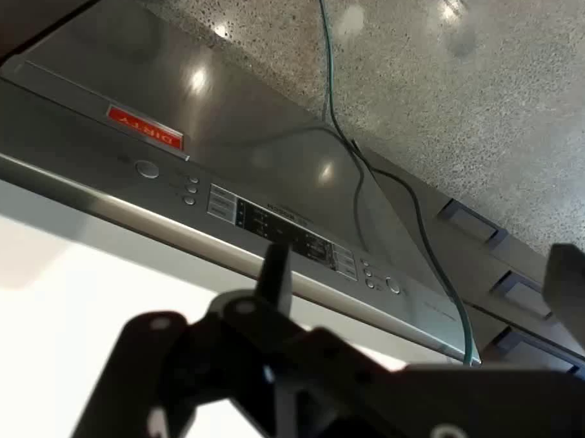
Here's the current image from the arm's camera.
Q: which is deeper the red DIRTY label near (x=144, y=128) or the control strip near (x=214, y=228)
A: the red DIRTY label
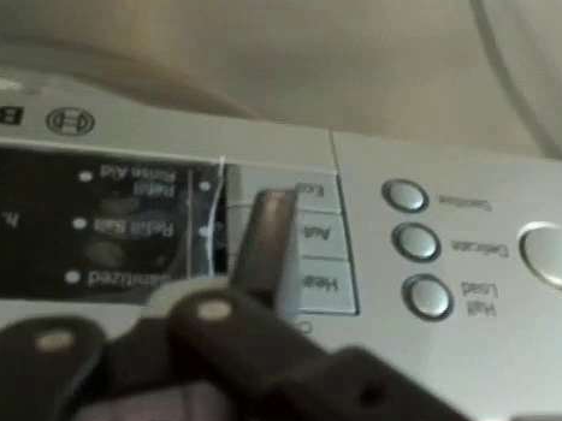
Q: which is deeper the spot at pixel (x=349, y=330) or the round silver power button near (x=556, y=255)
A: the round silver power button near (x=556, y=255)
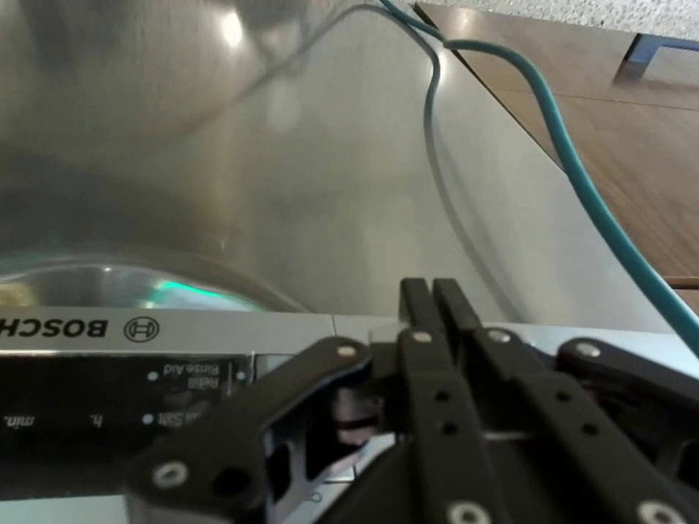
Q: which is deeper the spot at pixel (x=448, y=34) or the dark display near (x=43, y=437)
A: the spot at pixel (x=448, y=34)
